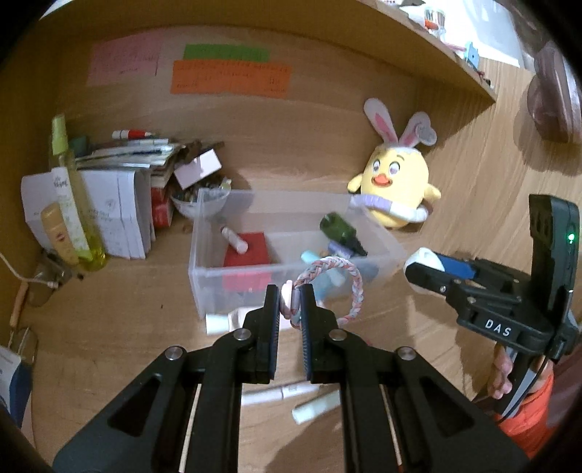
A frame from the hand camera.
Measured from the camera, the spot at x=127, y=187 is 210 mm away.
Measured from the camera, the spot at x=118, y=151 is 231 mm away.
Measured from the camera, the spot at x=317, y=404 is 160 mm away.
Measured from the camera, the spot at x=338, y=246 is 344 mm away.
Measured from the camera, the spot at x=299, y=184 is 483 mm away.
